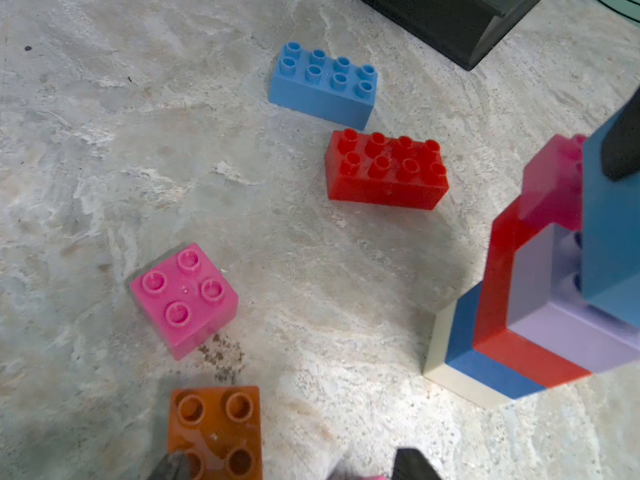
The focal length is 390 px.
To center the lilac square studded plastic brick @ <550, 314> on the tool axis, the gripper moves 3.0 inches right and 0.8 inches up.
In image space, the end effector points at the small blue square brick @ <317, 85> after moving up.
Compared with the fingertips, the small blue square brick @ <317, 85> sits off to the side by 0.7 inches right.
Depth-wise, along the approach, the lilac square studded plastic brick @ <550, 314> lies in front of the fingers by 1.2 inches.
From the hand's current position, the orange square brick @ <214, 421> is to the left.
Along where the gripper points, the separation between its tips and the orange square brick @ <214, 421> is 1.2 inches.
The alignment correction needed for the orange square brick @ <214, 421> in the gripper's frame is 1.0 inches left and 0.8 inches down.
